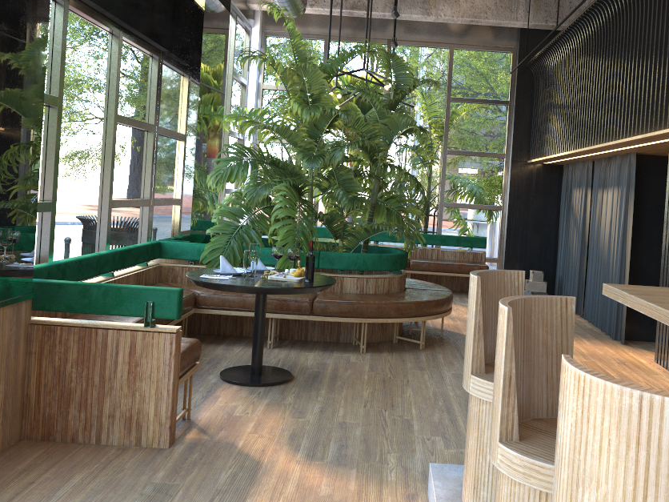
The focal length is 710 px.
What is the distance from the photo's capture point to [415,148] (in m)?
10.9

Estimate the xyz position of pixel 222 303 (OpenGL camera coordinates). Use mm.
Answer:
(-958, -444, -6303)

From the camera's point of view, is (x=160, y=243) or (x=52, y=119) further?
(x=160, y=243)

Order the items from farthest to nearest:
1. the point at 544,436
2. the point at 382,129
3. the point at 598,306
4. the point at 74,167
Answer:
1. the point at 598,306
2. the point at 382,129
3. the point at 74,167
4. the point at 544,436

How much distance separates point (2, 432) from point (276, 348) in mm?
2837

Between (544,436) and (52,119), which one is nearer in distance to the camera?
(544,436)

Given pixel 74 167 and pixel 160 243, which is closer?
pixel 74 167

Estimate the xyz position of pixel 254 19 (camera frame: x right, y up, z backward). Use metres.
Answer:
(-1.22, 3.48, -10.60)

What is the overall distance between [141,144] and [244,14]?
4.08 m

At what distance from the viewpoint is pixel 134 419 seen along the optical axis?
395 cm

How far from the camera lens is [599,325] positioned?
26.8ft

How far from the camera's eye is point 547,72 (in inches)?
374

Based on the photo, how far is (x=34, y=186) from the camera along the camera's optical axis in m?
3.87

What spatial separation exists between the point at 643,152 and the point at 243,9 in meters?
5.77

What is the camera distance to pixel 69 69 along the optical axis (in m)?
5.08

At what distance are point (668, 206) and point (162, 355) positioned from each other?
482 centimetres

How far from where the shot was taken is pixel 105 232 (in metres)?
5.89

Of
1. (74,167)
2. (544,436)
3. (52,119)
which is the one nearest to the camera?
(544,436)

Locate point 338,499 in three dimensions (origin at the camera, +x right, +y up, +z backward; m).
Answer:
(0.03, -1.15, -3.40)

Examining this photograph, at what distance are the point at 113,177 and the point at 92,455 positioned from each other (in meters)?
2.72

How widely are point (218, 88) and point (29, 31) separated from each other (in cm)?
391

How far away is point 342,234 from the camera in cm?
729

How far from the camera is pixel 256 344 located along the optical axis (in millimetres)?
5376
